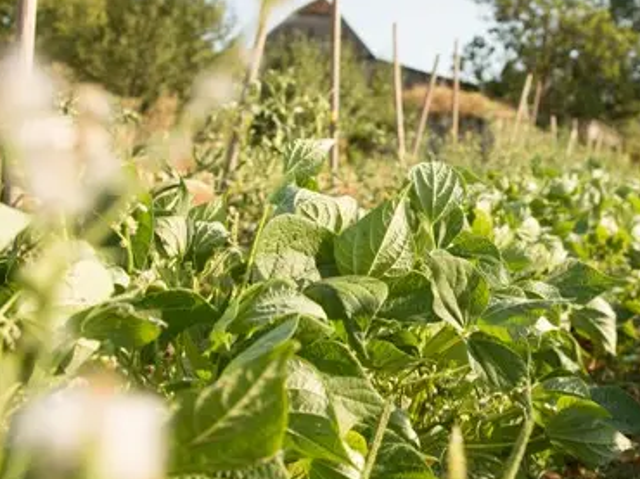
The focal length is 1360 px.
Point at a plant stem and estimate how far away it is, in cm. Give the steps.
Pixel: (255, 242)
Opposite edges: (243, 284), (268, 204)
Apparent span = √((268 − 243)² + (284 − 204)²) = 84 px
Physical span ≈ 10.0 cm
Distance = focal length × physical span / apparent span = 1360 × 10.0 / 84 = 161.9 cm
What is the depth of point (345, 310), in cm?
171.2
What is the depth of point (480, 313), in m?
1.798
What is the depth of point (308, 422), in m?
1.556
